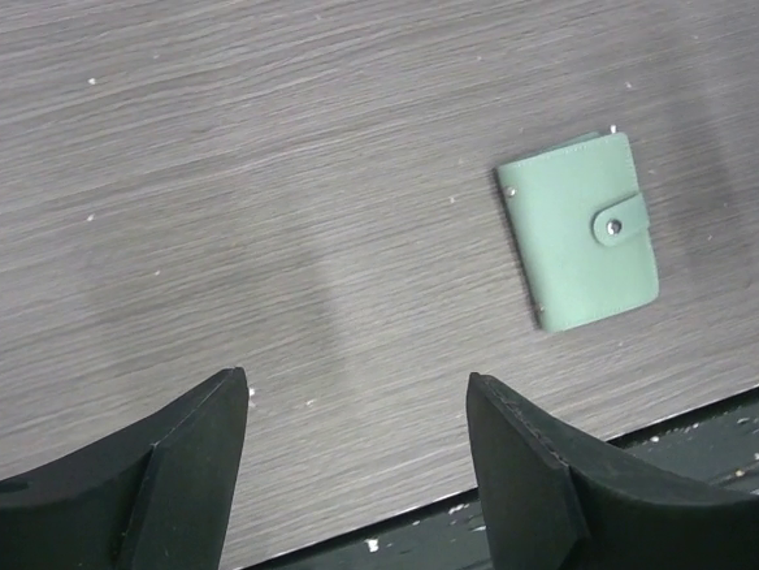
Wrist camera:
[request] For alignment with the card holder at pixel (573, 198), what lateral step should the arm take in millimetres? Tell me briefly.
[reply] It comes to 126 millimetres to the right.
[request] In this picture, how far from the camera is the card holder in millimetres? Tell me briefly.
[reply] 328 millimetres from the camera.
